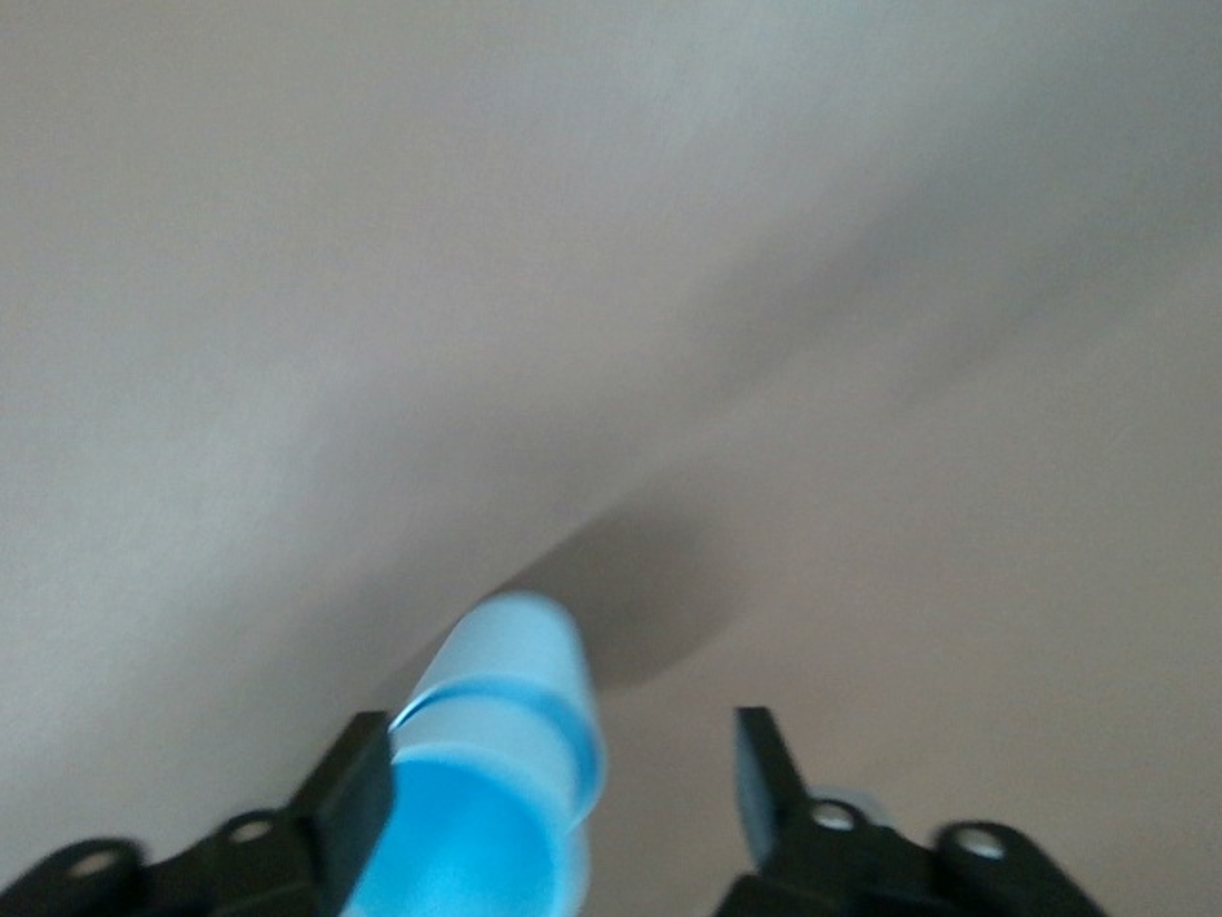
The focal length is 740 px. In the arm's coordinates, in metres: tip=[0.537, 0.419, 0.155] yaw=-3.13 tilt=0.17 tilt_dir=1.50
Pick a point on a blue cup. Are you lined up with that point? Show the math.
Blue cup: pixel (493, 736)
Where the gripper would land: (591, 497)
Gap right in the image ≈ -0.020 m
Gap up in the image ≈ -0.015 m
Image right, in the arm's axes = (cos(yaw), sin(yaw)) = (cos(-3.13), sin(-3.13)) = (-1.000, -0.012)
Image up, in the arm's axes = (-sin(yaw), cos(yaw)) = (0.012, -1.000)
Move = gap right × image right + gap up × image up = -0.020 × (-1.000, -0.012) + (-0.015) × (0.012, -1.000) = (0.020, 0.015) m
Goal = tip + move = (0.537, 0.419) + (0.020, 0.015) = (0.557, 0.434) m
Length of the move = √(0.020² + 0.015²) = 0.025 m
Lined up (within 0.02 m)? 0.025 ≥ 0.02, so no
